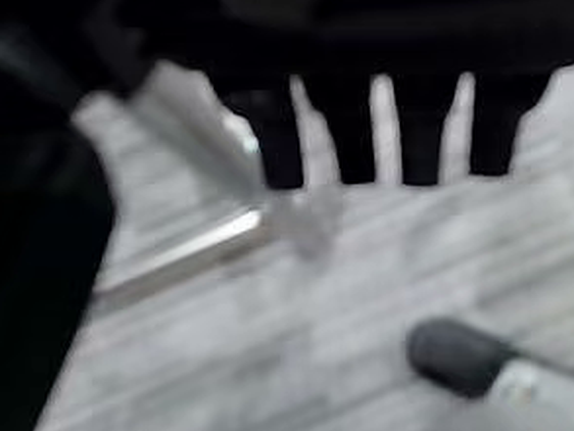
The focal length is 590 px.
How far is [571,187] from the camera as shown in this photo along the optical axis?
1.887ft

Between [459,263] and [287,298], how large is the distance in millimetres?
207

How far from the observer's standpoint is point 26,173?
71mm

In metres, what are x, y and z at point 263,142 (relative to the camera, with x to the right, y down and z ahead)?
(-0.005, -0.016, 0.128)

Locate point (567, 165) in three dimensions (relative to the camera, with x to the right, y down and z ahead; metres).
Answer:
(0.294, -0.053, 0.580)

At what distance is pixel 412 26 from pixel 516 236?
58.2 cm

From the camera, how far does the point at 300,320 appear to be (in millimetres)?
690

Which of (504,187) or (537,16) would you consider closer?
(537,16)

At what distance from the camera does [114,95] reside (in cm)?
7.4

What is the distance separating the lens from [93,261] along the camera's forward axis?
80mm

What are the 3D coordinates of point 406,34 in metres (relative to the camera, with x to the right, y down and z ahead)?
(0.013, -0.020, 0.062)

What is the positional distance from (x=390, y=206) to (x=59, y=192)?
607 mm

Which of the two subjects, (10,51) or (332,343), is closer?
(10,51)

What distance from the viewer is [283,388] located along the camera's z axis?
2.248ft

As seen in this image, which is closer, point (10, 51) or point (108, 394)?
point (10, 51)

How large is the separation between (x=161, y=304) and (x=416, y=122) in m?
0.694

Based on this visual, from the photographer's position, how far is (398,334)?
0.635 metres

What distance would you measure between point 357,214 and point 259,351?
19.5cm

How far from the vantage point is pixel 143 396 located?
77.1cm

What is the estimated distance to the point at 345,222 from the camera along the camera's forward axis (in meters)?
0.686

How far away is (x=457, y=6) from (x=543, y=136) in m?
0.603
